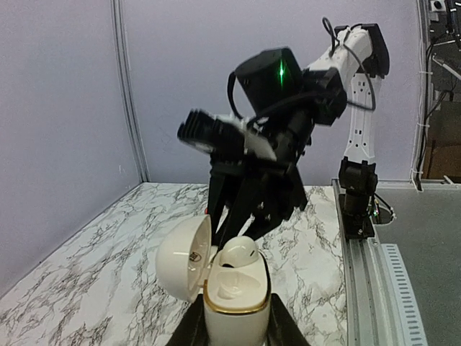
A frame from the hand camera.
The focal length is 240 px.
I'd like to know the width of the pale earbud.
15 mm

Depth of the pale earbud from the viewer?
93 mm

